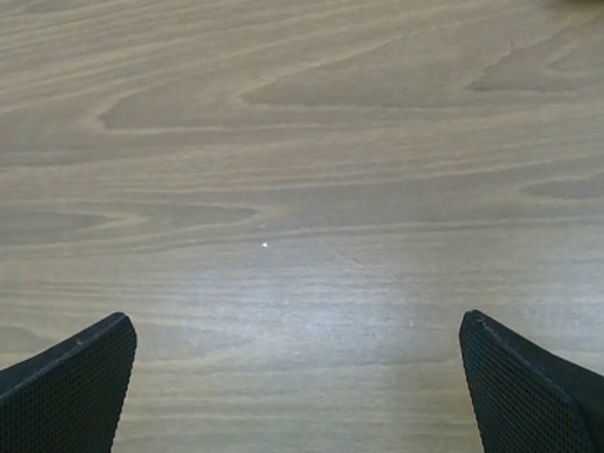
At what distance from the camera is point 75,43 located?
1.337 feet

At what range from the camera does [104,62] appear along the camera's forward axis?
39.3cm

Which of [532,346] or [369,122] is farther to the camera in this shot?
[369,122]

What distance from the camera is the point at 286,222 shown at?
0.318 m

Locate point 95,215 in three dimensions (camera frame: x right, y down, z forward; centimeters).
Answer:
(-13.4, -0.7, 36.9)

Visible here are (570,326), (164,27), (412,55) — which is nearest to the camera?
(570,326)

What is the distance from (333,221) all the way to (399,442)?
0.119m

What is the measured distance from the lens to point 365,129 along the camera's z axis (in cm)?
31.2

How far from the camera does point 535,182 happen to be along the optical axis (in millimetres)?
273

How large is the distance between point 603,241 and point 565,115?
0.065 meters

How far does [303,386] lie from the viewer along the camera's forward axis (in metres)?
0.294

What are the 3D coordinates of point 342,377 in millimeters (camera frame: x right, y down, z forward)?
(21, 78, 288)

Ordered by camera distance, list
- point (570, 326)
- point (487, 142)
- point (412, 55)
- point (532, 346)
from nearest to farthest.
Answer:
point (532, 346)
point (570, 326)
point (487, 142)
point (412, 55)

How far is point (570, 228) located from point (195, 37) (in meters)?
0.253

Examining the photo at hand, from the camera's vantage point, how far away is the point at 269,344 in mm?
306

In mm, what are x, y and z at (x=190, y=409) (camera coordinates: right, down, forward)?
(-63, 104, 316)

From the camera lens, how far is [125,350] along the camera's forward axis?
0.145m

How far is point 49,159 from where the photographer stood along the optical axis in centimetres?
39.4

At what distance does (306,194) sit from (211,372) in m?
0.113

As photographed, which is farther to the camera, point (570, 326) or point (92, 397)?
point (570, 326)

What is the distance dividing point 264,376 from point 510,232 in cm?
14.8

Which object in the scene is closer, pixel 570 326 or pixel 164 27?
pixel 570 326

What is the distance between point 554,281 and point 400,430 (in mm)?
103
